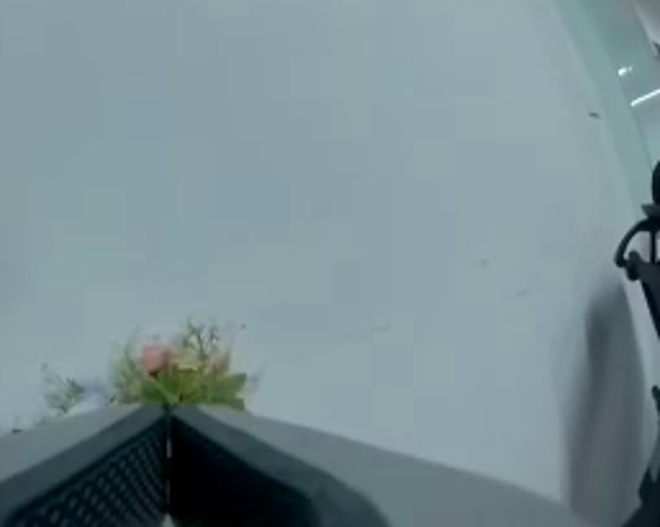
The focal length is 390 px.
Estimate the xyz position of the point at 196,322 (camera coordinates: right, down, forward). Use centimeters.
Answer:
(-16.9, 8.1, 48.7)

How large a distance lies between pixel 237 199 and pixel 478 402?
57.0 cm

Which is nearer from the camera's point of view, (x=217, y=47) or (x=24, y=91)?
(x=24, y=91)

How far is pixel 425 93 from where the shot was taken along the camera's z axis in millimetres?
745

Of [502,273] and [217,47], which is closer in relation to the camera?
[217,47]

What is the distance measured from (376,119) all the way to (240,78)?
24.9 centimetres

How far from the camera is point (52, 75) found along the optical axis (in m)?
0.400

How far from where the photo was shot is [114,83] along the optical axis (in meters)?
0.447

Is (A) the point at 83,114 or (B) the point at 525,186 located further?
(B) the point at 525,186

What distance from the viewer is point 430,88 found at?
0.755m

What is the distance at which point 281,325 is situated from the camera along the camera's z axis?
0.551 meters

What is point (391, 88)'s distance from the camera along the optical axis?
70.3cm

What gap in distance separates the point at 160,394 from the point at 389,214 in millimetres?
451

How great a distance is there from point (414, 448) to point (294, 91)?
2.005 feet

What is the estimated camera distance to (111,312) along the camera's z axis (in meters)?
0.429

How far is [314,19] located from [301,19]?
27 millimetres

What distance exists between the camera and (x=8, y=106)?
366 millimetres

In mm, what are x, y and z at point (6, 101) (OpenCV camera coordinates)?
(-418, -220, 364)

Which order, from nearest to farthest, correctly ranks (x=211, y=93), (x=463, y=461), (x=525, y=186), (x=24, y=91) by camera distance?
(x=24, y=91) < (x=211, y=93) < (x=463, y=461) < (x=525, y=186)

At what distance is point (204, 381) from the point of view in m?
0.389

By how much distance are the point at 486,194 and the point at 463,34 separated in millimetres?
373

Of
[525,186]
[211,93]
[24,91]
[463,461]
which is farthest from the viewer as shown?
[525,186]

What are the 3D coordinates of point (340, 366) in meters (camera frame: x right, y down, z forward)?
(0.019, 0.151, 0.596)
